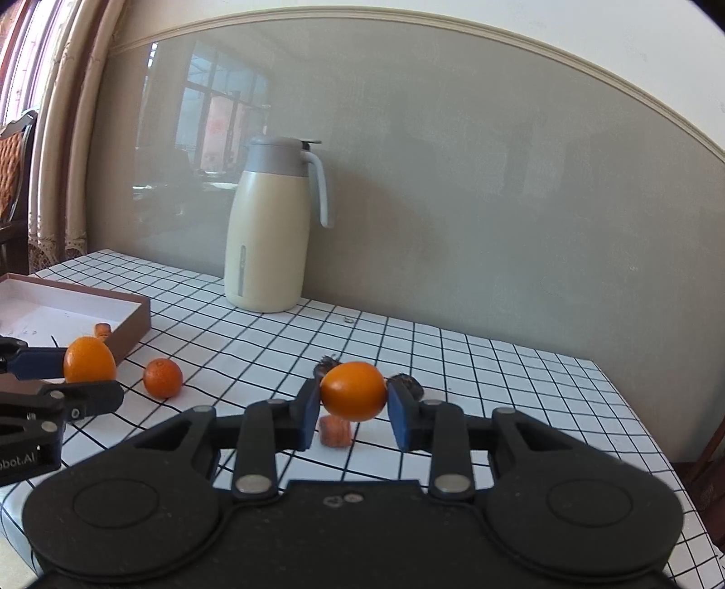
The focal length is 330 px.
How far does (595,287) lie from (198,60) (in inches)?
36.89

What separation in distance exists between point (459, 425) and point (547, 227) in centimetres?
56.2

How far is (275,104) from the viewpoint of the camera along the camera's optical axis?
537mm

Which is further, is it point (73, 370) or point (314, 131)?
point (314, 131)

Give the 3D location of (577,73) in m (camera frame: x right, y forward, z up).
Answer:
(0.411, 0.408, 0.433)

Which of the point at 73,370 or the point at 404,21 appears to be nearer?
the point at 73,370

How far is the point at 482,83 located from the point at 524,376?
0.495 m

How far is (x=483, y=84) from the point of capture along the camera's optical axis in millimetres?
460

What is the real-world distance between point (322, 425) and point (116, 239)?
0.757m

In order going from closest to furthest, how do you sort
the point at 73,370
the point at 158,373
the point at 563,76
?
the point at 73,370
the point at 158,373
the point at 563,76

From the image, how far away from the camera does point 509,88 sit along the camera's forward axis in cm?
45.3

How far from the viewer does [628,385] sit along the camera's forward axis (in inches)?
22.15

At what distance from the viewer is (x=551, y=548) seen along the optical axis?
0.117 ft

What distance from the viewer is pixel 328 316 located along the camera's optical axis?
0.560 m

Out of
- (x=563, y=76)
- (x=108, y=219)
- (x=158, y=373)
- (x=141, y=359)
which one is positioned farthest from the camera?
(x=108, y=219)

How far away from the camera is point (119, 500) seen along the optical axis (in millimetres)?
43

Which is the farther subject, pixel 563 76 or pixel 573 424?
pixel 563 76

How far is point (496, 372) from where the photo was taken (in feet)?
1.536

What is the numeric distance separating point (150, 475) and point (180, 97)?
78.1 centimetres

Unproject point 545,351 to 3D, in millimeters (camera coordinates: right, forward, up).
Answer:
(359, 563, -82)

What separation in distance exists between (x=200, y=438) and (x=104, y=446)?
0.247 meters

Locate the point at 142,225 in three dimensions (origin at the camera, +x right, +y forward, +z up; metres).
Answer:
(-0.500, 0.666, 0.192)

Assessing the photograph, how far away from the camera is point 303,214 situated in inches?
19.73
